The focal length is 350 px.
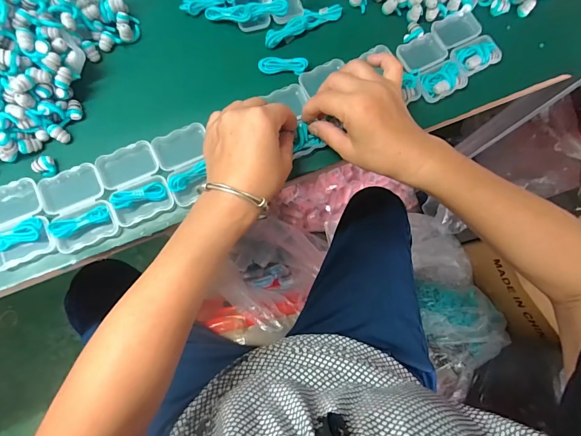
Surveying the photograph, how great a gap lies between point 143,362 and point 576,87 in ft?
2.460

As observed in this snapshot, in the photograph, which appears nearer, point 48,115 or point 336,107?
point 336,107

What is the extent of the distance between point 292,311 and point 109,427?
36.7cm

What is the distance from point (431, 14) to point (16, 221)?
0.496 meters

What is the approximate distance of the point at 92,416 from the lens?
222 millimetres

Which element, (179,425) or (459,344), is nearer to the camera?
(179,425)

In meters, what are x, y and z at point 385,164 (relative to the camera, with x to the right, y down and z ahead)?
(0.084, -0.048, 0.313)

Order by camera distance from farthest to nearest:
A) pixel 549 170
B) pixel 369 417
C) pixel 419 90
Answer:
pixel 549 170 → pixel 419 90 → pixel 369 417

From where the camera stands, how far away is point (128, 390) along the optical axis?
0.232 m

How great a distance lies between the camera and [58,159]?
35.4cm

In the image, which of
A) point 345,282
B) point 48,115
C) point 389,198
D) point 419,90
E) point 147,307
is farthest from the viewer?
point 389,198

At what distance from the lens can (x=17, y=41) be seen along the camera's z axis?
32.0 cm

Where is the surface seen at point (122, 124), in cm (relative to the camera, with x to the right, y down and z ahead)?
(-18.0, -10.0, 37.9)

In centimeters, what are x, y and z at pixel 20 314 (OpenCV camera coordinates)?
(-76.1, 27.3, 99.6)

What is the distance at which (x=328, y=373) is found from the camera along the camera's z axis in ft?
1.232

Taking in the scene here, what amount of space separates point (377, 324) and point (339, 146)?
0.277 metres

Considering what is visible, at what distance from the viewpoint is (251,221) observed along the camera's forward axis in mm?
282

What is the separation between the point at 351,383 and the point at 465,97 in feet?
1.121

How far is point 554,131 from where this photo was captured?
0.702 m

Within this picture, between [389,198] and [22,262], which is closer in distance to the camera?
[22,262]

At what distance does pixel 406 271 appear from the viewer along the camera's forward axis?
0.562 metres

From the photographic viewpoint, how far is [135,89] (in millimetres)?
384

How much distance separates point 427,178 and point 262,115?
0.151m
